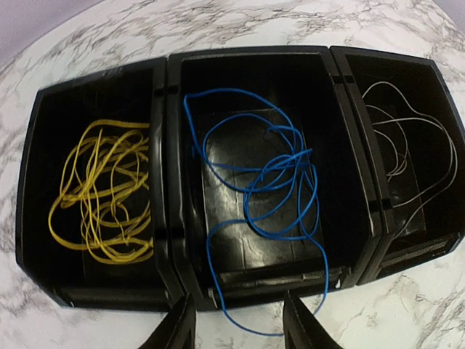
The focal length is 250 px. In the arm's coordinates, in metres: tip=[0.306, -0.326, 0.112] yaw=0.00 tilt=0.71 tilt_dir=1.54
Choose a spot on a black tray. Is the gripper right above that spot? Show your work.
Black tray: pixel (247, 53)
Where the gripper would land: (237, 286)
Error right in the image: about 0.009 m
Error up in the image: about 0.153 m
Image right, in the arm's axes = (cos(yaw), sin(yaw)) = (cos(0.00), sin(0.00)) = (1.000, 0.000)
Image up, in the arm's axes = (-sin(yaw), cos(yaw)) = (0.000, 1.000)
Move = error right * image right + error up * image up = 0.009 * (1.000, 0.000) + 0.153 * (0.000, 1.000) = (0.009, 0.153) m
New position = tip + move = (0.306, -0.326) + (0.009, 0.153) = (0.315, -0.173) m
Length of the move = sqrt(0.009^2 + 0.153^2) = 0.153 m
Lined up (within 0.02 m)? 0.153 >= 0.02, so no
